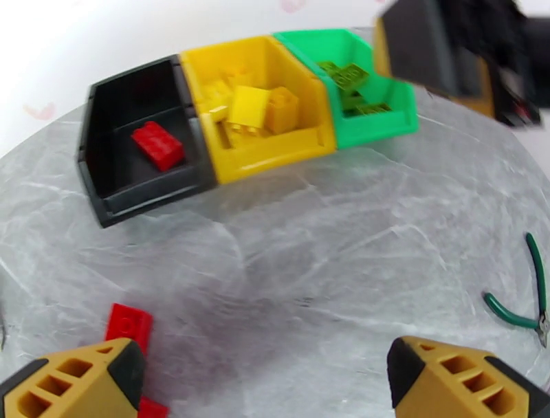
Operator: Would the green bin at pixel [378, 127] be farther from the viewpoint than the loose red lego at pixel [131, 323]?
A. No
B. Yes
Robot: B. Yes
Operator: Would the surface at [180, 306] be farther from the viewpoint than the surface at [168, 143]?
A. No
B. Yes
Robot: A. No
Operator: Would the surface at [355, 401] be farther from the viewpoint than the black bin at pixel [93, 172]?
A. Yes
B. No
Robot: B. No
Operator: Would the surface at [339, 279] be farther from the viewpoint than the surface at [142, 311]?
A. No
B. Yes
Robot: B. Yes
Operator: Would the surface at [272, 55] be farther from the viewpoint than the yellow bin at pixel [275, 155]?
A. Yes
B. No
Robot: A. Yes
